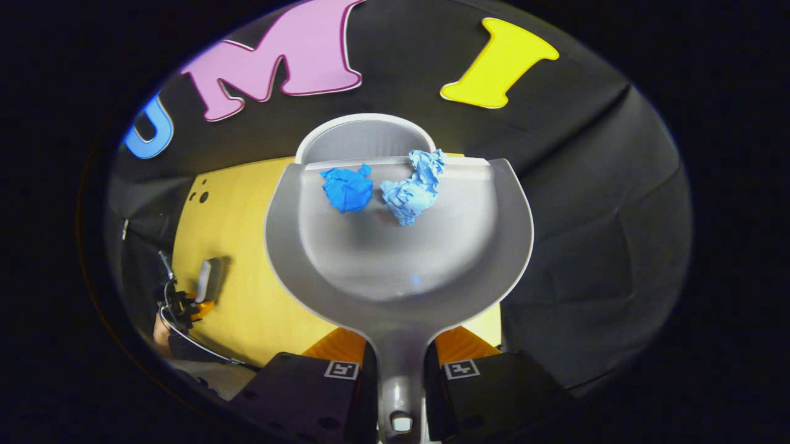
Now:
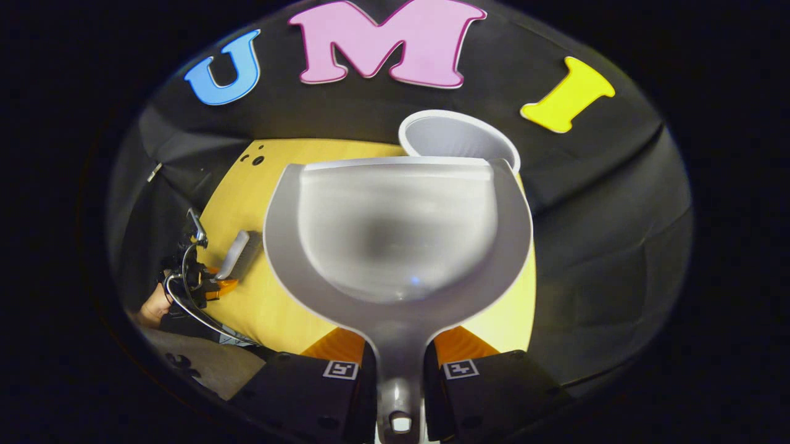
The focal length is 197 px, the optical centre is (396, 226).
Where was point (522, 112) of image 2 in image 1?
[442, 94]
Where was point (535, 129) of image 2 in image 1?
[463, 109]
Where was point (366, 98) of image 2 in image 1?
[271, 120]
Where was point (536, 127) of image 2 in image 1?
[464, 106]
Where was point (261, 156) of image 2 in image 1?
[206, 192]
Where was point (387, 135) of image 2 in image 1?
hidden
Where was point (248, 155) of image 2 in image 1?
[195, 192]
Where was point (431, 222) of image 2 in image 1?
hidden
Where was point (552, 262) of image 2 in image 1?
hidden
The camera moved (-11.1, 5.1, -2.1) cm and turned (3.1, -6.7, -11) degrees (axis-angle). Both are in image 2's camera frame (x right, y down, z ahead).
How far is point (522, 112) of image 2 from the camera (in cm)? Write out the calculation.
Same point in image 1: (442, 94)
Lens distortion: too large to triangulate
Depth ≈ 31.0 cm
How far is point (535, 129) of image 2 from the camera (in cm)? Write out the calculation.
Same point in image 1: (463, 109)
Lens distortion: too large to triangulate
Depth ≈ 35.1 cm
